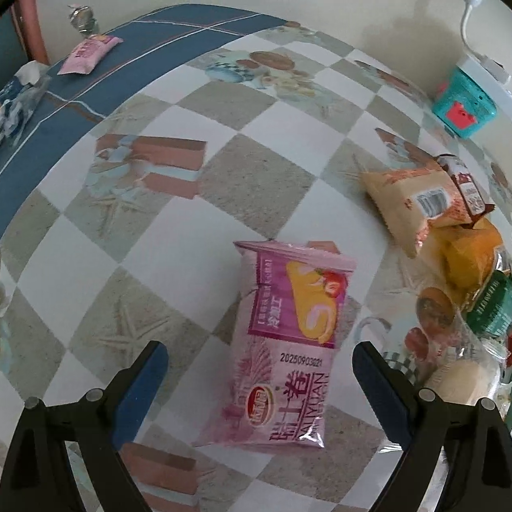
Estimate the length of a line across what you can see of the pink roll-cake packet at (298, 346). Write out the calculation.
Real span ≈ 4.4 cm
Edges: (232, 339), (335, 350)
Span in the image = √((335 − 232)² + (350 − 339)²) = 104 px
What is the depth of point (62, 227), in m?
0.124
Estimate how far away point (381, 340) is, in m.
0.137
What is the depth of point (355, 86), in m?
0.203
